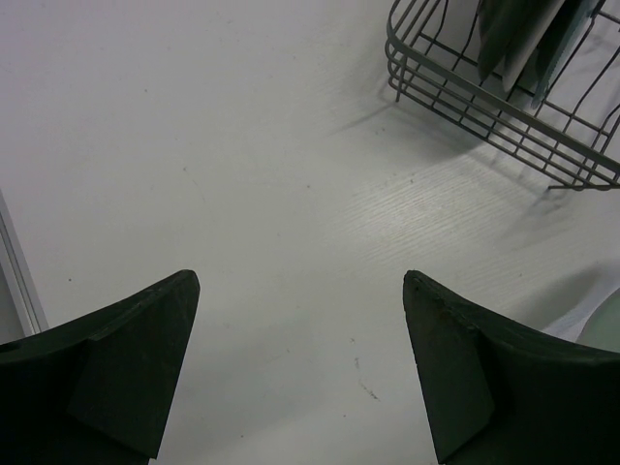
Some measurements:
Straight-line range from the fingertips to the dish rack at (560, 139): 229 millimetres.
